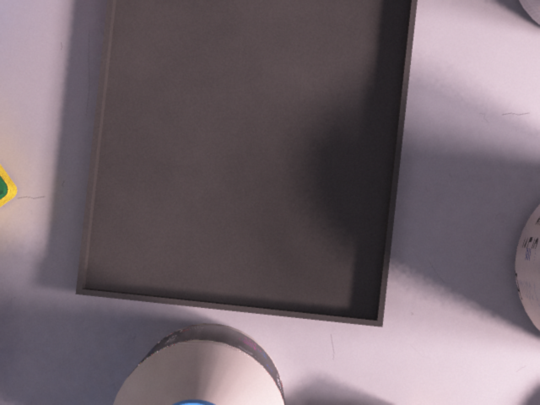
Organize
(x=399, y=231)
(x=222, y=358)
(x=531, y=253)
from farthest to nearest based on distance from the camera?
(x=399, y=231) → (x=531, y=253) → (x=222, y=358)

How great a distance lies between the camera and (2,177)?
74.2 centimetres

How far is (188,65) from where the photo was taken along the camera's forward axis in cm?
76.5

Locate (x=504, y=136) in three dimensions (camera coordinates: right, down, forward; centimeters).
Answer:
(9.3, -2.6, 76.9)

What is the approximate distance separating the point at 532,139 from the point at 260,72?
0.365 ft

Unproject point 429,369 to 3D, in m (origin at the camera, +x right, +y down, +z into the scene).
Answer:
(0.063, 0.066, 0.768)

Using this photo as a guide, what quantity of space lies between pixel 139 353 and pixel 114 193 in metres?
0.06

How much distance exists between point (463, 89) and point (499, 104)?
0.051 feet

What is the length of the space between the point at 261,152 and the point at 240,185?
0.051 ft

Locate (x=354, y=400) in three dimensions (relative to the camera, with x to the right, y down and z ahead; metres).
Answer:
(0.034, 0.078, 0.767)

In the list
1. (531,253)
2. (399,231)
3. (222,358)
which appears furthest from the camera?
(399,231)

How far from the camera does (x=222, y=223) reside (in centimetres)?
76.5

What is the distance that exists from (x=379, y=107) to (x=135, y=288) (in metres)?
0.12

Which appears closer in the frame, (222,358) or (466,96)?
(222,358)

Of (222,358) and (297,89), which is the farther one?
(297,89)

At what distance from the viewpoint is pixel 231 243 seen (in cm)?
76.5

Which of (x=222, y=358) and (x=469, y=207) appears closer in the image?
(x=222, y=358)

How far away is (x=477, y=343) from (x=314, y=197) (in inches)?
3.42

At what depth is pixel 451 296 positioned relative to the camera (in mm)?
768

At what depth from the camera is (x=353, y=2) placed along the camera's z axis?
76.6 cm

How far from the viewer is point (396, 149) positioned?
2.468 feet

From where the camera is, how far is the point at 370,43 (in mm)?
766

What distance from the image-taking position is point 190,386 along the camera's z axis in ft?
2.03
